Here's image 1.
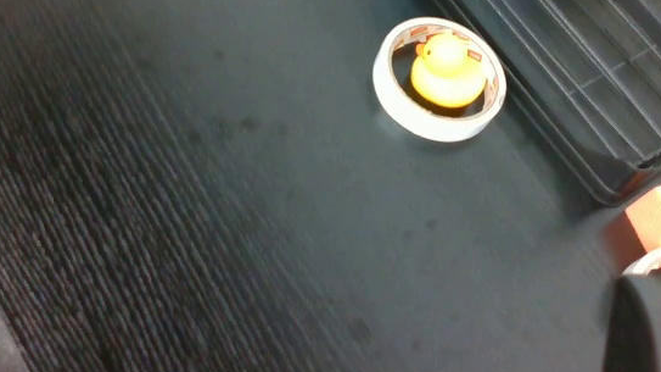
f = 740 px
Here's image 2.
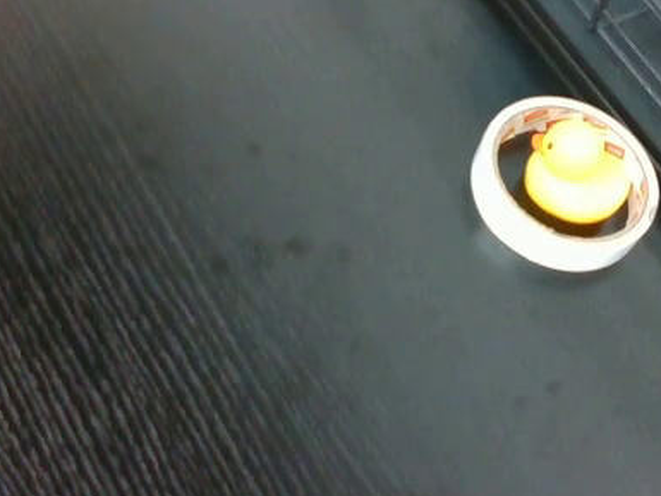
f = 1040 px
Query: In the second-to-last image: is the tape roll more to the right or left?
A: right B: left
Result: A: right
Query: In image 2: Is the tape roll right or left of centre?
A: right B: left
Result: A: right
